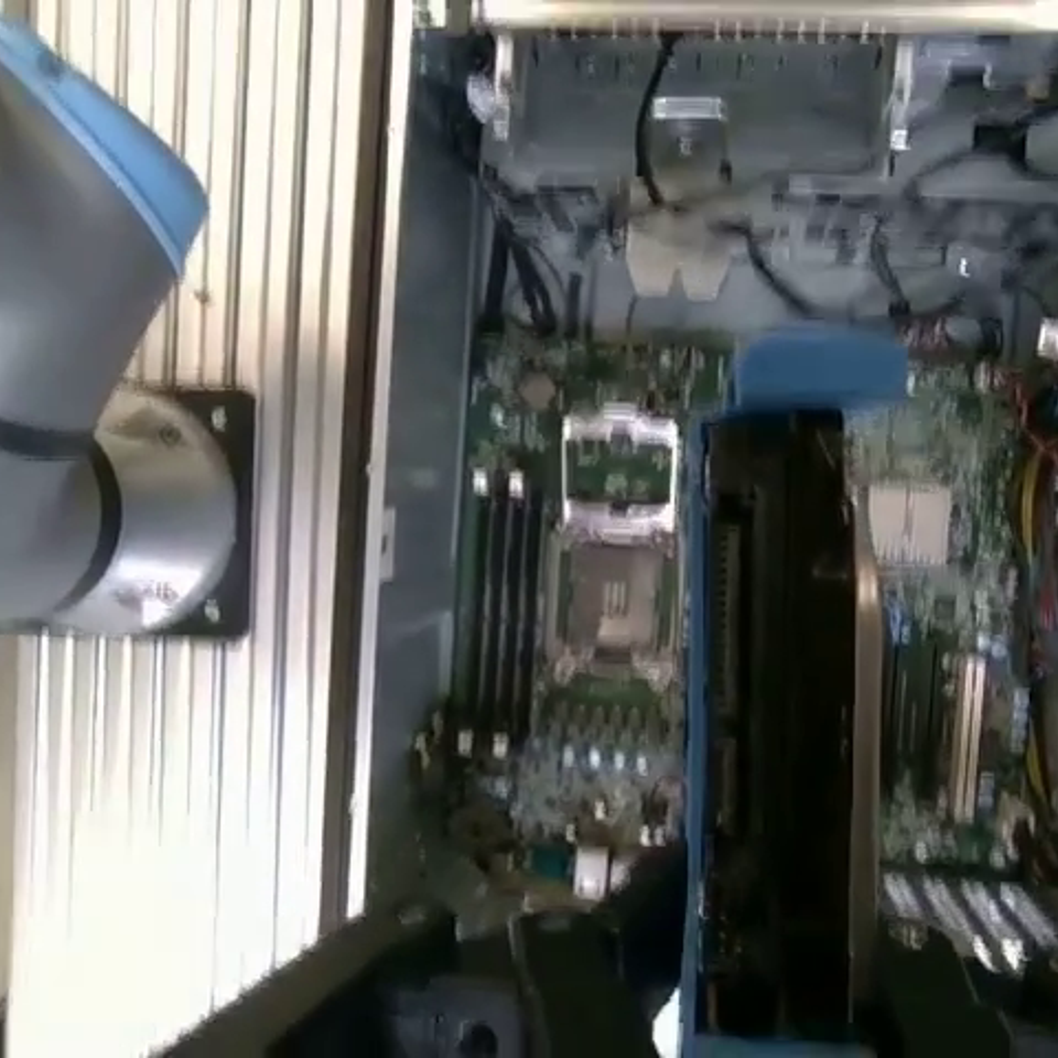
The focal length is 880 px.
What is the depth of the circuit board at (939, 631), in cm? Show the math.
Real size ≈ 26.7 cm
Opposite edges: (928, 369), (949, 863)
Apparent size = √((949 - 928)² + (863 - 369)²) = 494 px
Distance from the camera = focal length × real size / apparent size = 880 × 26.7 / 494 = 47.6 cm
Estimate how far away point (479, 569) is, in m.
0.496
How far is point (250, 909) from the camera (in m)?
0.522
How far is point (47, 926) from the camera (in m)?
0.524
